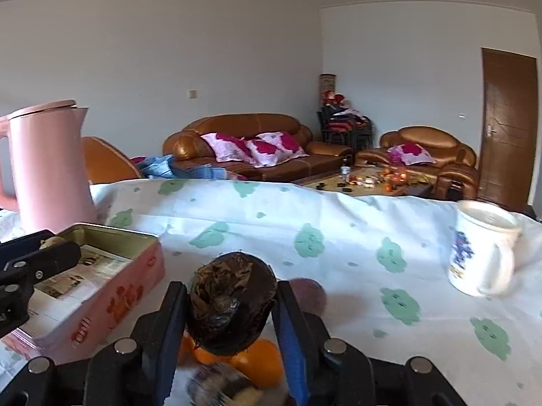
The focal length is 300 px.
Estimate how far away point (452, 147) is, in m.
2.760
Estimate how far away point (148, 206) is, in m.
0.507
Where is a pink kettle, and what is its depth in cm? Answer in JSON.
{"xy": [54, 200], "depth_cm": 41.1}
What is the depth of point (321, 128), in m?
4.169
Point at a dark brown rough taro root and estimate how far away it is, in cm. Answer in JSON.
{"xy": [233, 291], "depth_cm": 10.2}
